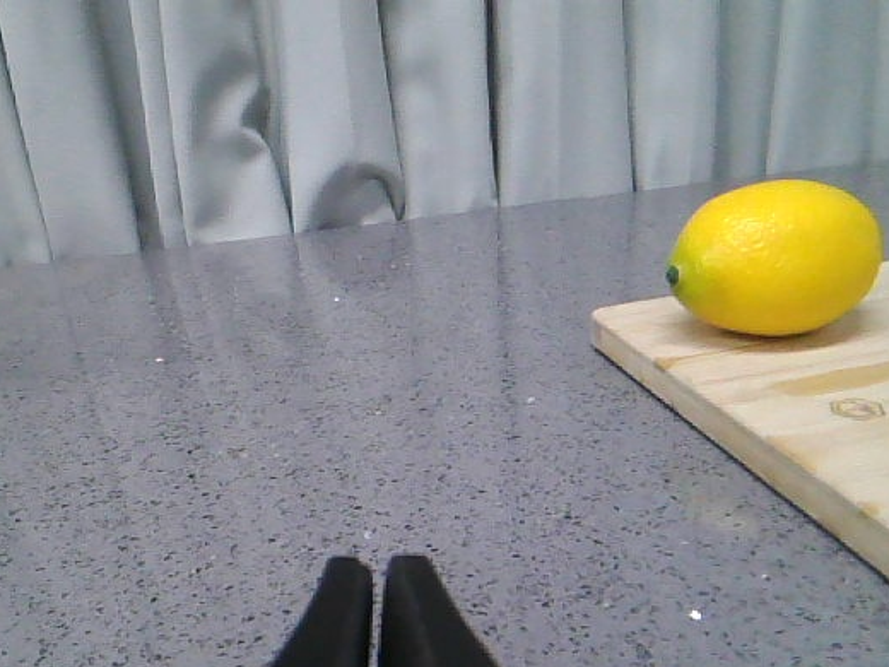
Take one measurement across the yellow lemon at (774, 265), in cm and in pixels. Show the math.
Physical span ≈ 6.3 cm
Opposite edges: (774, 180), (774, 334)
Apparent span = 334 − 180 = 154 px
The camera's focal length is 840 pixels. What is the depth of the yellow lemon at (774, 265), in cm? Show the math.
Distance from the camera = focal length × physical span / apparent span = 840 × 6.3 / 154 = 34.4 cm
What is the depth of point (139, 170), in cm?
70.3
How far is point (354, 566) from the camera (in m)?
0.108
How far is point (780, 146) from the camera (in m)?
0.739
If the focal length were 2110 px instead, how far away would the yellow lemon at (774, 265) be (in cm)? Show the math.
Distance from the camera = focal length × physical span / apparent span = 2110 × 6.3 / 154 = 86.3 cm
